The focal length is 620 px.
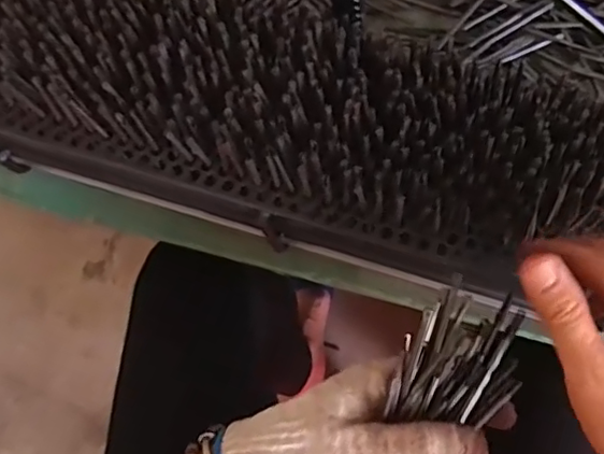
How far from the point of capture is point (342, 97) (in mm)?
372

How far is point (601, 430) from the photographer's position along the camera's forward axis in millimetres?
249

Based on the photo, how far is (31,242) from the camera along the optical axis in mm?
1144

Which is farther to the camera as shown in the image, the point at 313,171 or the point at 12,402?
the point at 12,402

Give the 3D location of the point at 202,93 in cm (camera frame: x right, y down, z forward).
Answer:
(-5.7, -8.1, 38.5)

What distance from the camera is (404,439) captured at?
290 millimetres

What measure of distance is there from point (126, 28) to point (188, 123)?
2.98 inches

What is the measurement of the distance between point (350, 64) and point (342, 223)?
0.098 meters

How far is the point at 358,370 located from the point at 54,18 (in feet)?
0.957

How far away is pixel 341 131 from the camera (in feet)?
1.204

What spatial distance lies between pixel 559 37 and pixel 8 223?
0.963 metres

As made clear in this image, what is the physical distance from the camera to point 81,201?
0.524 metres

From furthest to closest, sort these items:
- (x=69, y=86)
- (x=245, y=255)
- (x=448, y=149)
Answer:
(x=245, y=255) → (x=69, y=86) → (x=448, y=149)

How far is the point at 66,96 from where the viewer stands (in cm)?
40.9

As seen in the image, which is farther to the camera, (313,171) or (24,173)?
(24,173)

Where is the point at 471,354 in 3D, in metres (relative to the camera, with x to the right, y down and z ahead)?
(0.086, 0.064, 0.300)

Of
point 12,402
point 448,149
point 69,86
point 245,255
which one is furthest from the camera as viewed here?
point 12,402

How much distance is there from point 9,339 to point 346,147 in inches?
38.20

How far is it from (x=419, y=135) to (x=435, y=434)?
0.167 m

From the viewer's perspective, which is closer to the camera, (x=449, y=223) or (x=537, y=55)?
(x=449, y=223)

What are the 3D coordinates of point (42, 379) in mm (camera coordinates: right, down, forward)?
(-421, 253, 1114)

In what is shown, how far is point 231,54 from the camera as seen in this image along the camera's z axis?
15.43 inches

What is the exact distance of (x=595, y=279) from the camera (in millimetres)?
267
